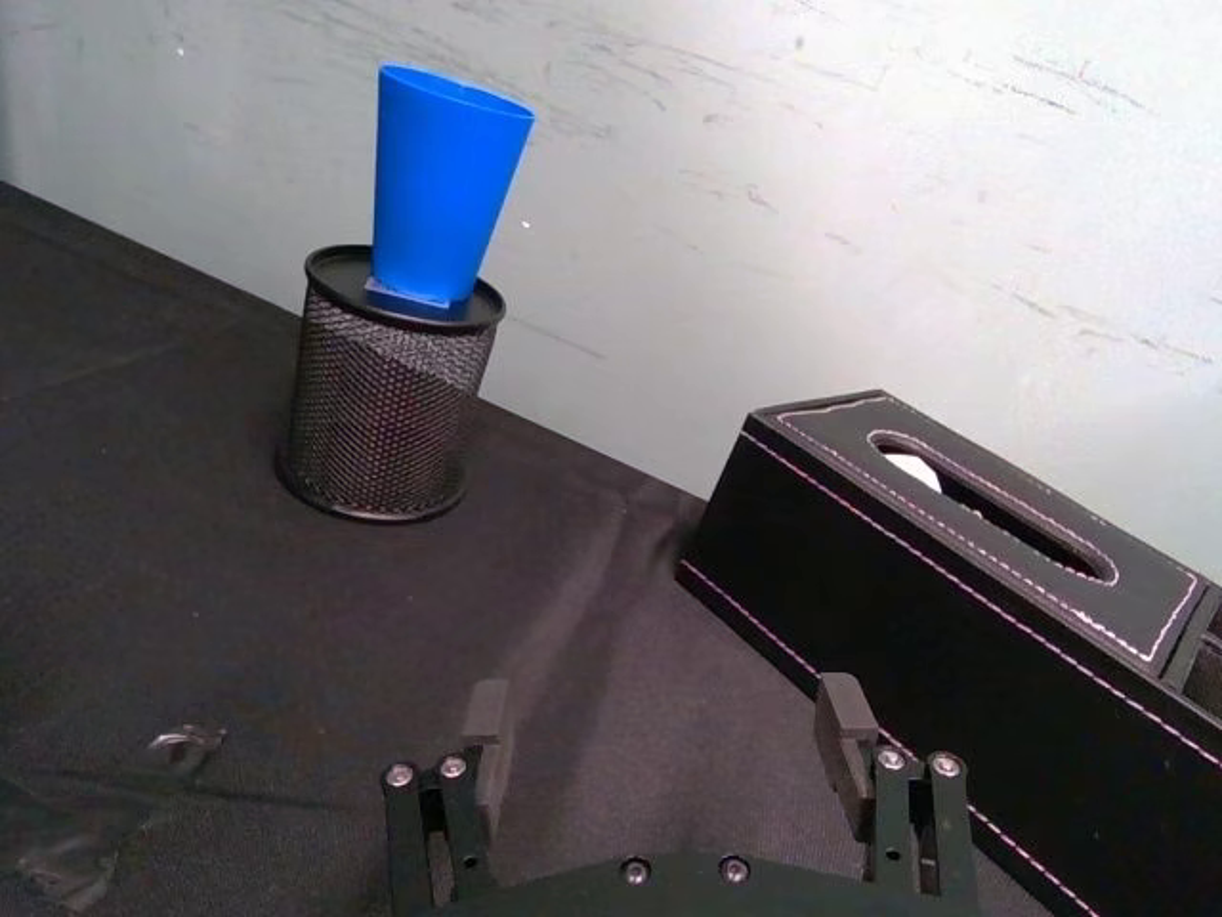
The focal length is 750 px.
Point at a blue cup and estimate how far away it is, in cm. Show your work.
Location: (451, 138)
Edge pixels: (377, 173), (499, 212)
Size in the image = sqrt((499 - 377)^2 + (212 - 173)^2) = 128 px
Physical size: about 5.0 cm
Depth = focal length * physical size / size in the image = 750 * 5.0 / 128 = 29.3 cm
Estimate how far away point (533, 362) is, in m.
0.735
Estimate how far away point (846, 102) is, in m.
0.561
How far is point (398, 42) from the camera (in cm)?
66.5
